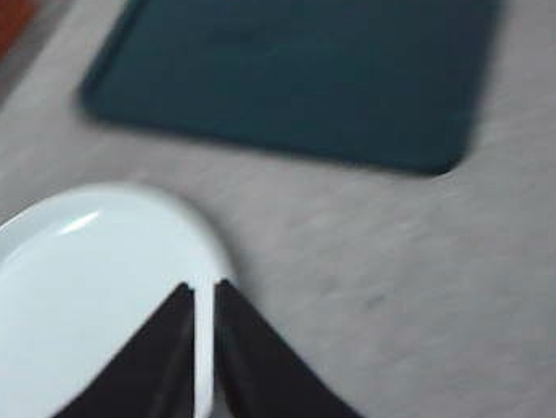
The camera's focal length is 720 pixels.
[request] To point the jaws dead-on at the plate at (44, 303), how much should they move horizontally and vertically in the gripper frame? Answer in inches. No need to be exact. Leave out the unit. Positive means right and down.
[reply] [-4, 7]
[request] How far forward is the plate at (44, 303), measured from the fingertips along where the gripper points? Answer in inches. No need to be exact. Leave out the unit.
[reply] 10
